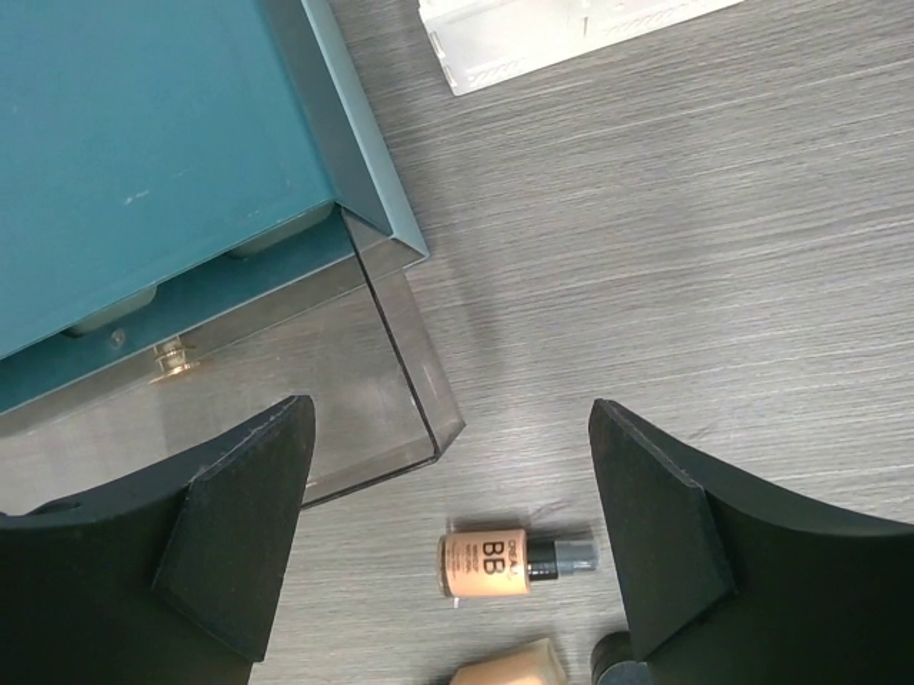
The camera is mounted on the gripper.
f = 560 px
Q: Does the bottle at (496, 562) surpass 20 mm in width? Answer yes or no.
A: Yes.
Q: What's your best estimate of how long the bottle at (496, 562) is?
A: 94 mm.
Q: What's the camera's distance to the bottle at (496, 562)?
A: 326 mm.
